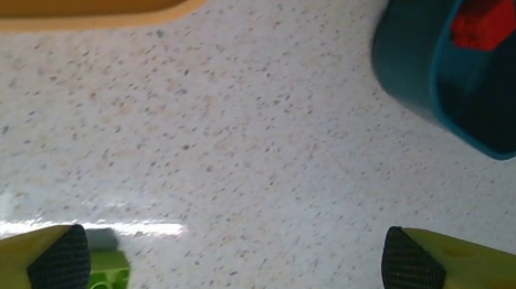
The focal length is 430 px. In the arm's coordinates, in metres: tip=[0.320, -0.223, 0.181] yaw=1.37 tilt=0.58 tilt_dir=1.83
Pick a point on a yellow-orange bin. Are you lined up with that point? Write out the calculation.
Yellow-orange bin: pixel (98, 9)
Going straight down, the gripper lands at: (81, 92)
Error right in the picture ~ 0.001 m
Error up in the picture ~ 0.046 m
Picture right, in the arm's axes = (cos(yaw), sin(yaw)) = (cos(1.37), sin(1.37)) = (0.199, 0.980)
Picture up, in the arm's axes = (-sin(yaw), cos(yaw)) = (-0.980, 0.199)
Move = error right * picture right + error up * picture up = 0.001 * (0.199, 0.980) + 0.046 * (-0.980, 0.199) = (-0.045, 0.010) m
Goal = tip + move = (0.320, -0.223) + (-0.045, 0.010) = (0.275, -0.213) m
Distance to move = sqrt((-0.045)**2 + 0.010**2) = 0.046 m
Lined up (within 0.02 m)? 0.046 >= 0.02, so no
